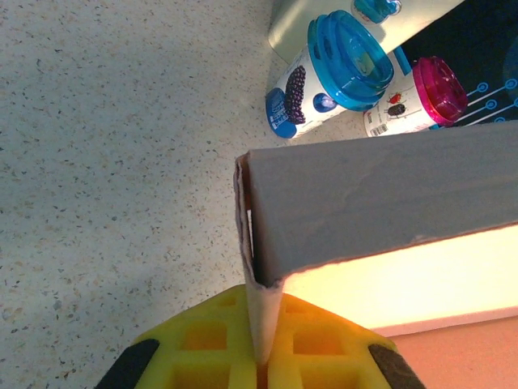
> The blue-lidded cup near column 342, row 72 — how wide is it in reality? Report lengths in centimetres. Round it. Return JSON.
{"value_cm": 8}
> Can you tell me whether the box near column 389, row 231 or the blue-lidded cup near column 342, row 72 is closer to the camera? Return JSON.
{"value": "box"}
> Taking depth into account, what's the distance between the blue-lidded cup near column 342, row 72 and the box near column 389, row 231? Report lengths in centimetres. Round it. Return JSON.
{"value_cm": 24}
